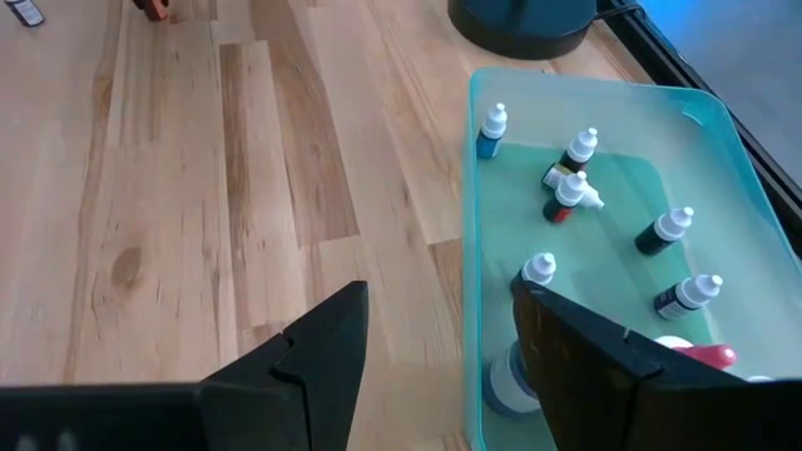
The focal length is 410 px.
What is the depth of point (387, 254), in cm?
28.4
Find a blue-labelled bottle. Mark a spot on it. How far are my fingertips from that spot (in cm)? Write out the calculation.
Where the fingertips would meet: at (447, 296), depth ~ 10.9 cm
Blue-labelled bottle: at (494, 125), depth ~ 30.3 cm
Forward = object depth - fingertip depth = 30.3 - 10.9 = 19.4 cm
Right of the fingertips ~ 5.4 cm
Down from the fingertips ~ -9.4 cm
Total distance = sqrt(forward**2 + right**2 + down**2) = sqrt(19.4**2 + 5.4**2 + (-9.4)**2) = 22.2 cm
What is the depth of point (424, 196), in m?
0.31
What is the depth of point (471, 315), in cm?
26.7
